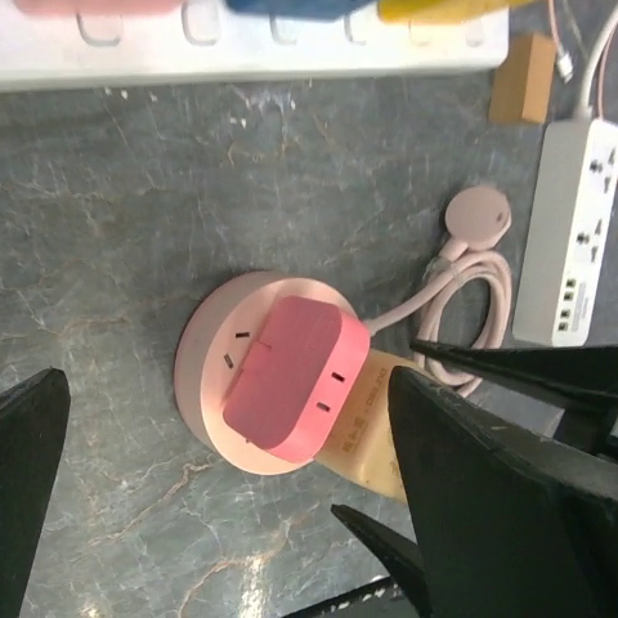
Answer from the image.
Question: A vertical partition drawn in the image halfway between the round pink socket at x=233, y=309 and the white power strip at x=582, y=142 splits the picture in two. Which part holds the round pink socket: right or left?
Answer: left

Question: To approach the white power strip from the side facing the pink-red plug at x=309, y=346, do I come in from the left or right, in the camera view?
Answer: left

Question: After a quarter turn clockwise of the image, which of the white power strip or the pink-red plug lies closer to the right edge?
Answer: the white power strip

